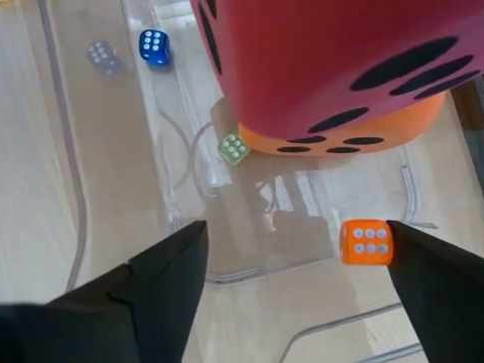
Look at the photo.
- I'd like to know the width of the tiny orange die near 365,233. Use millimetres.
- roughly 16 mm
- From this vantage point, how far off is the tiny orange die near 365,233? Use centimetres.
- roughly 9.8 cm
